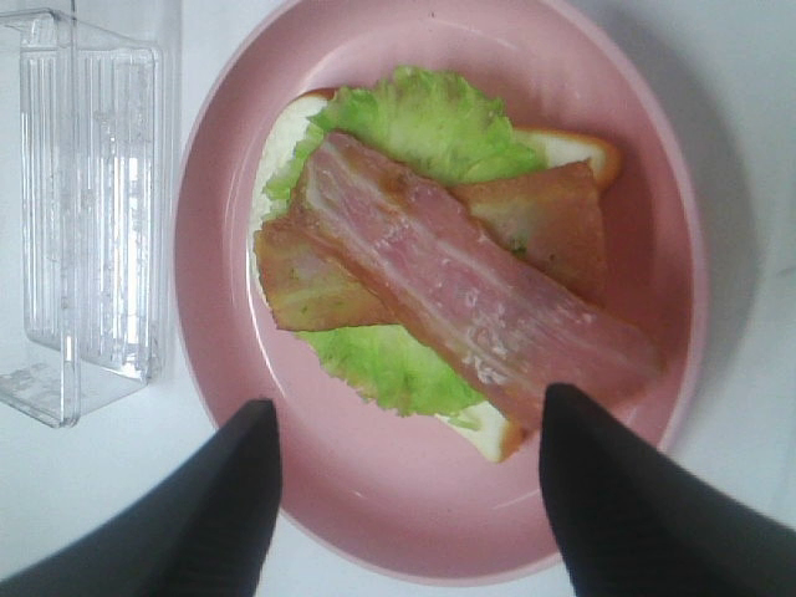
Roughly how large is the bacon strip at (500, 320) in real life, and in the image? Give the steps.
Actual size ≈ 12.5 cm
Edge pixels: (302, 177), (609, 399)
Apparent size = √((609 − 302)² + (399 − 177)²) = 379 px
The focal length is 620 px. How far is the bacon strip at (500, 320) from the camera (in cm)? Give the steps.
Distance = focal length × actual size / apparent size = 620 × 12.5 / 379 = 20.4 cm
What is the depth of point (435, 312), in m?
0.20
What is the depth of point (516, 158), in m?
0.19
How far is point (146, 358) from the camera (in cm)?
33.4
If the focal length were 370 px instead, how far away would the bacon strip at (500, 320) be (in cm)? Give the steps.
Distance = focal length × actual size / apparent size = 370 × 12.5 / 379 = 12.2 cm
